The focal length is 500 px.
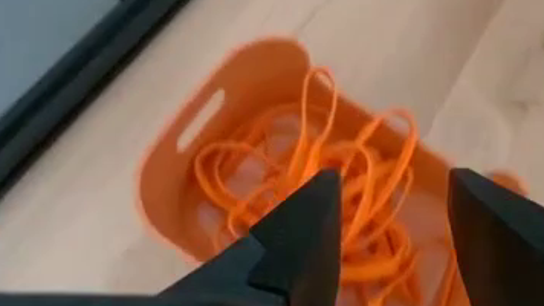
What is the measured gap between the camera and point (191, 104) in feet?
0.70

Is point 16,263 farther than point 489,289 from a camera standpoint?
Yes

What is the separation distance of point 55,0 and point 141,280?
1155mm

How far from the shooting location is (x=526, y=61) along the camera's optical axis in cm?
28.7

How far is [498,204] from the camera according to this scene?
8.1cm

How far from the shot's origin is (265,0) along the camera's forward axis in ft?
0.98

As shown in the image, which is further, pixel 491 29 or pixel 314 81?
pixel 491 29

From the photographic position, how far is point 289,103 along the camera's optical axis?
0.858 feet

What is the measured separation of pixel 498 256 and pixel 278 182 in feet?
0.54

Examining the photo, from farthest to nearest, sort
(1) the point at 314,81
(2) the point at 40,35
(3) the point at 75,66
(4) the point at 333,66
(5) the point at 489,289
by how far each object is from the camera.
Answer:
(2) the point at 40,35 → (4) the point at 333,66 → (3) the point at 75,66 → (1) the point at 314,81 → (5) the point at 489,289

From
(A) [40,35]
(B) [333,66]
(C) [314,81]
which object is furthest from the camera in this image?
(A) [40,35]

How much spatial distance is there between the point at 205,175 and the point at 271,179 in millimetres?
32

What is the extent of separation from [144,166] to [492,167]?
183 millimetres

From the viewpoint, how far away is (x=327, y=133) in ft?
0.78

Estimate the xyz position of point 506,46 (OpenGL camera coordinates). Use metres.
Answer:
(0.148, 0.067, -0.290)

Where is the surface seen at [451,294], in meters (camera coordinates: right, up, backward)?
(0.088, -0.069, -0.237)

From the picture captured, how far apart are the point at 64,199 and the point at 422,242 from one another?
6.97 inches

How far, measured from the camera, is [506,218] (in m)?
0.08

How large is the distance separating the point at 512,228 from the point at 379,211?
15.9cm

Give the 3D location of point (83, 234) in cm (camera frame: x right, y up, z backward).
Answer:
(-8.7, -3.8, -25.4)

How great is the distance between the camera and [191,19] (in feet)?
0.96

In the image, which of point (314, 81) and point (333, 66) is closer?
point (314, 81)

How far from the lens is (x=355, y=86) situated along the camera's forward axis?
0.919ft
